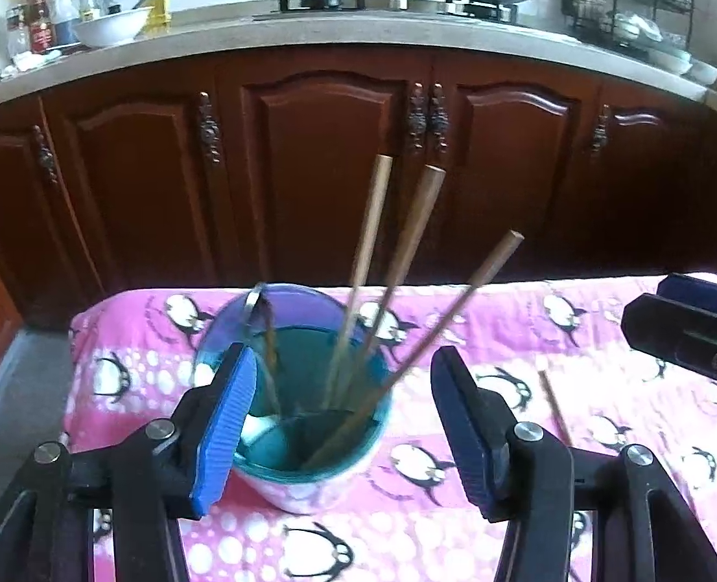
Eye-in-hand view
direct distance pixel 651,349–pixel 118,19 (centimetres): 88.4
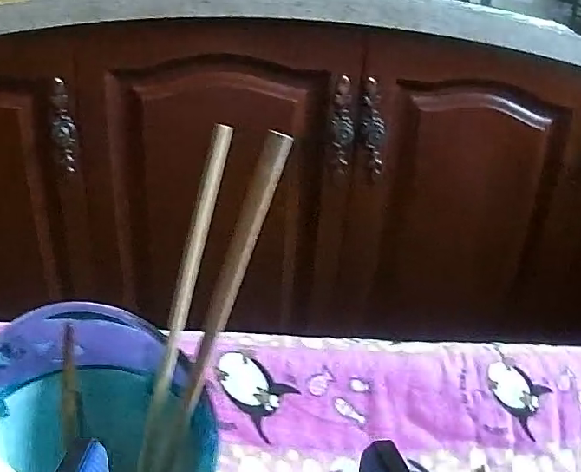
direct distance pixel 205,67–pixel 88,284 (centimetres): 40.5
